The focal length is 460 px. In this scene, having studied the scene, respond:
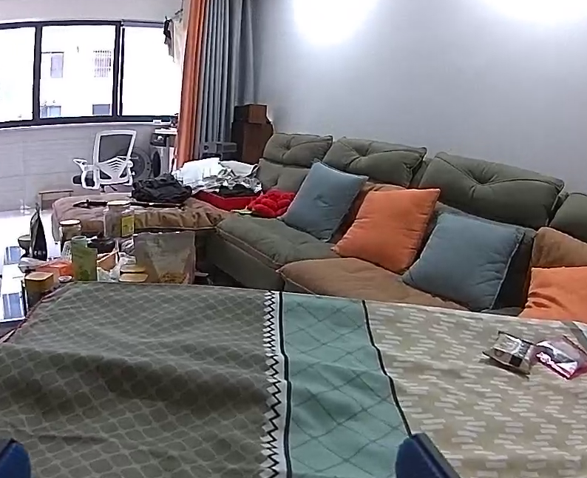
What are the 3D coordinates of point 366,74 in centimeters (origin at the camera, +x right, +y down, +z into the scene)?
(48.0, -103.6, 272.0)

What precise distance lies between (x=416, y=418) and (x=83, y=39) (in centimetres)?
510.2

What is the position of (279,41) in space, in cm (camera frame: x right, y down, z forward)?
(-6.4, -164.1, 352.9)

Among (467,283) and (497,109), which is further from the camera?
(497,109)

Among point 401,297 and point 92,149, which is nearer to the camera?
point 401,297

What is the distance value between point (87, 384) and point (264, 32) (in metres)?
3.920

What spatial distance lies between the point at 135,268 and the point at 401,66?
2.021m

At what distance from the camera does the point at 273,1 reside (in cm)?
356.2

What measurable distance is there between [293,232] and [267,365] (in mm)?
1976

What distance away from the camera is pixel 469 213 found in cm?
179.1

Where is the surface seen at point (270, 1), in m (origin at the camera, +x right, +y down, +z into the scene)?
(-0.120, -2.079, 3.601)

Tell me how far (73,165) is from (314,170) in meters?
2.988

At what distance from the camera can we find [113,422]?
0.766ft

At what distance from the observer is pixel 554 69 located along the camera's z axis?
1661mm

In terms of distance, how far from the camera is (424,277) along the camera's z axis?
166.5 cm

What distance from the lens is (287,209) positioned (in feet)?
8.445

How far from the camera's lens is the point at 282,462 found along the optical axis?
223mm

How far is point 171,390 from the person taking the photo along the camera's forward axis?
0.267 m

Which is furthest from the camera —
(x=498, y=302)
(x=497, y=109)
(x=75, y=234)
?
(x=497, y=109)

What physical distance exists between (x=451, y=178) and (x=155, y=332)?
180.2cm

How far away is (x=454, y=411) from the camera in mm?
303

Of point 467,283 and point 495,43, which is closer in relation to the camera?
point 467,283

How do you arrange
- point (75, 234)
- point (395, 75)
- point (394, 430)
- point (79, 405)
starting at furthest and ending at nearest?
point (395, 75) > point (75, 234) > point (394, 430) > point (79, 405)
